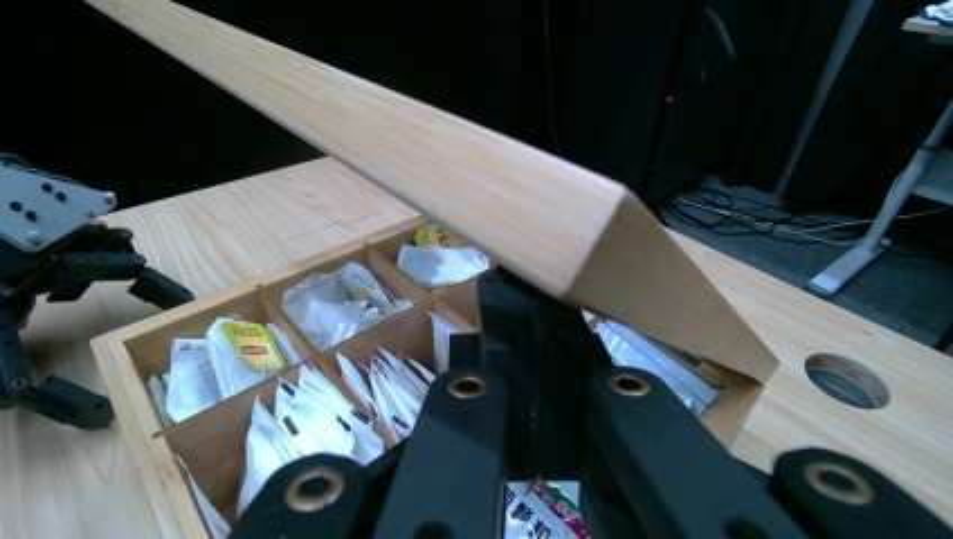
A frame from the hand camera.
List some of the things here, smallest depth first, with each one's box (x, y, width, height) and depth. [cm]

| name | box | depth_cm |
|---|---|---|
| white paper packet | [236, 424, 49, 93] | 19.2 |
| wooden compartment box | [92, 220, 668, 317] | 20.8 |
| white paper packet | [337, 353, 43, 65] | 22.8 |
| white paper packet | [166, 339, 57, 83] | 23.3 |
| white paper packet | [146, 375, 27, 52] | 23.6 |
| white paper packet | [207, 317, 78, 83] | 24.2 |
| white paper packet | [265, 323, 38, 43] | 26.0 |
| white paper packet | [429, 312, 34, 61] | 26.1 |
| white paper packet | [299, 301, 81, 49] | 27.1 |
| white paper packet | [337, 263, 74, 54] | 29.1 |
| white paper packet | [398, 245, 92, 42] | 31.6 |

